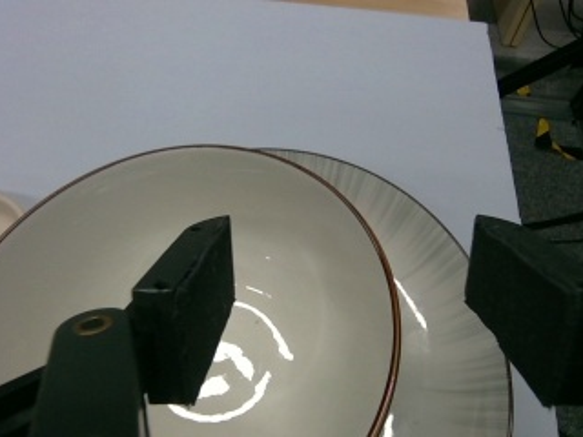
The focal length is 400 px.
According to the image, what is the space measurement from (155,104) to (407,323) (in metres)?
0.199

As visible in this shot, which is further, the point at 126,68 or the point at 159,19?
the point at 159,19

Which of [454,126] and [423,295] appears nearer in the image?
[423,295]

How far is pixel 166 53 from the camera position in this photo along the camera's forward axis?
28.6 cm

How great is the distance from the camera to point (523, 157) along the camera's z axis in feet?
3.520

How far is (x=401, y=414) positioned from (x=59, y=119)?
249 millimetres

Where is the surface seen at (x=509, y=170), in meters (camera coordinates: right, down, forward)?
(0.124, -0.028, 0.218)

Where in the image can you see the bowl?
[113, 226]

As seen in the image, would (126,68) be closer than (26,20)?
Yes

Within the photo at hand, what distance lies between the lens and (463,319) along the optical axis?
6.07 inches

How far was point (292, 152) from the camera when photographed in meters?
0.189

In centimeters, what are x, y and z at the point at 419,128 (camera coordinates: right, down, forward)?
(7.8, -5.5, 23.6)

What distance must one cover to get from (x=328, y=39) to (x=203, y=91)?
0.104 metres

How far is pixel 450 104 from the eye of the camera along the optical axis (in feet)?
0.815

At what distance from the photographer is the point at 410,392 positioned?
0.151 m

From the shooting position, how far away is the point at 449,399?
0.472 ft

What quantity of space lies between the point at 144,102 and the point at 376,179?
6.30 inches

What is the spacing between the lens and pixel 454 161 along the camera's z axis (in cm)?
22.1

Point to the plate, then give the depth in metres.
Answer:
(450,328), 0.156 metres
